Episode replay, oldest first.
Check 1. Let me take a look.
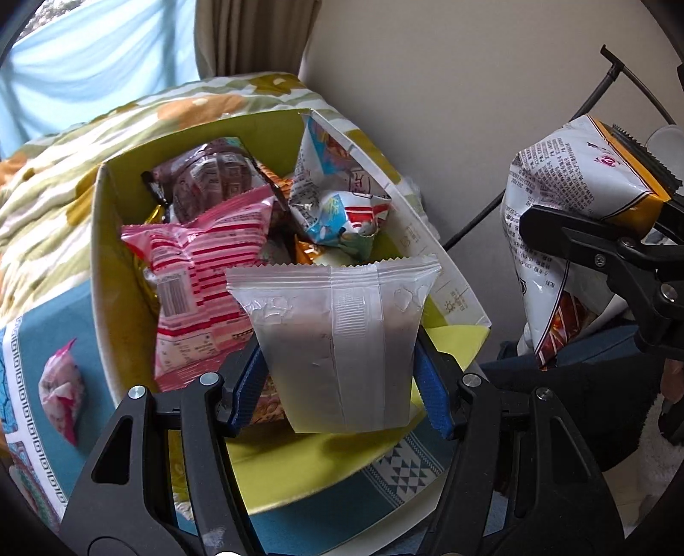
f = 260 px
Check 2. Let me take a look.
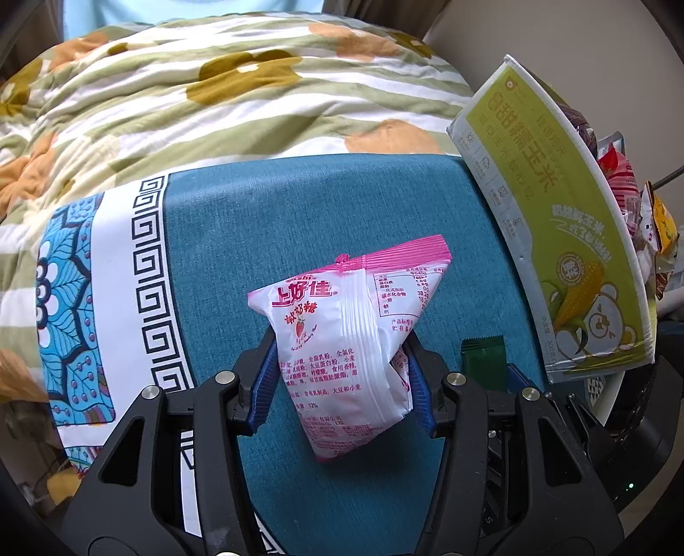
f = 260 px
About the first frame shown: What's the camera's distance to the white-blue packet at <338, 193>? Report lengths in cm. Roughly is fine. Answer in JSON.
{"value_cm": 20}
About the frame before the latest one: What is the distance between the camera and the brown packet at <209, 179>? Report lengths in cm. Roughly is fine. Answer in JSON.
{"value_cm": 18}
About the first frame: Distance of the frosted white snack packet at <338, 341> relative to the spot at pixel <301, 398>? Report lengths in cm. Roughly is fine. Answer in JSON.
{"value_cm": 4}
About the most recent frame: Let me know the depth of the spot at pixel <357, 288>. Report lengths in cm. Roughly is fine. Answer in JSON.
{"value_cm": 10}
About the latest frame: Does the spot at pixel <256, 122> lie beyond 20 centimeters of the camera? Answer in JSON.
{"value": true}
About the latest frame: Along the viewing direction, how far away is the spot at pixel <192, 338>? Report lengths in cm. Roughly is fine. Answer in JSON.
{"value_cm": 13}
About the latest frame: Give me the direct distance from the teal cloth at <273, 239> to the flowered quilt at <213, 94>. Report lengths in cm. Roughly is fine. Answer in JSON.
{"value_cm": 46}
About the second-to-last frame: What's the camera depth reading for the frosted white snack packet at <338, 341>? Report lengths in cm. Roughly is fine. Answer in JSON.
{"value_cm": 9}
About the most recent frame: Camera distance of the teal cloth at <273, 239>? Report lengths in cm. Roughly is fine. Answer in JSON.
{"value_cm": 16}
